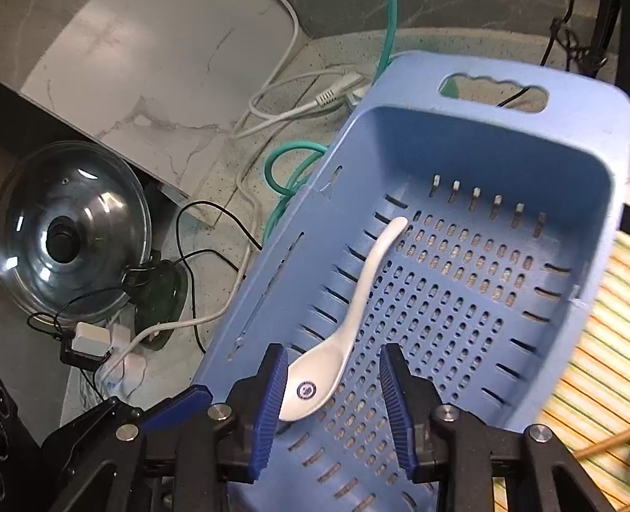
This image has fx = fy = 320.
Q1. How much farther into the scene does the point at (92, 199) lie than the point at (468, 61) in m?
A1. 0.236 m

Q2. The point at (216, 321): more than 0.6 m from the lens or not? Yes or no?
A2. No

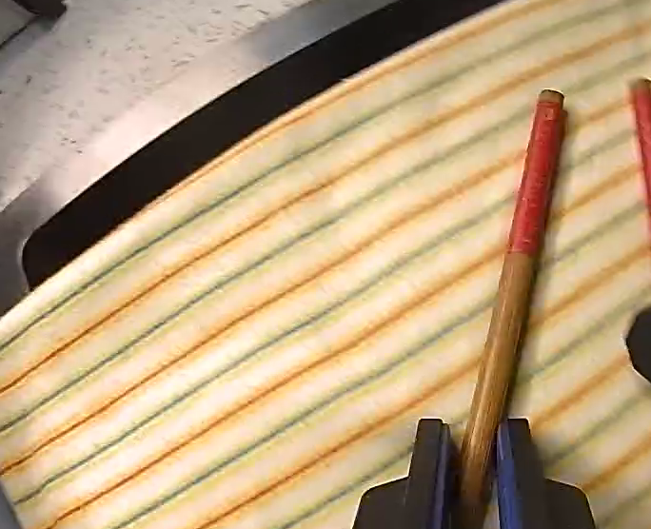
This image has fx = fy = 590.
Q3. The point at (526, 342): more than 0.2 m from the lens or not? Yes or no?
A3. No

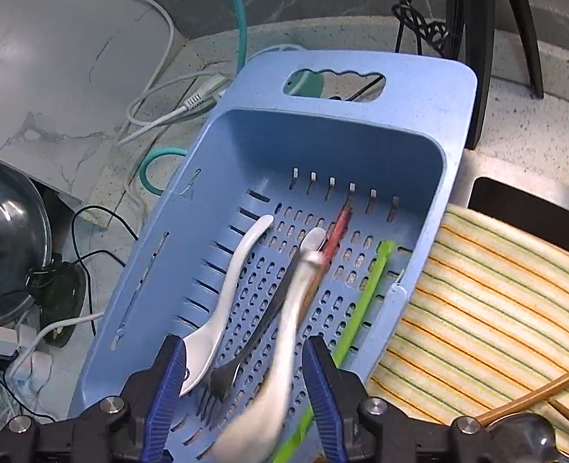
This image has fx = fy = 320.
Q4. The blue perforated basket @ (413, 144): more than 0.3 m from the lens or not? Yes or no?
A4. No

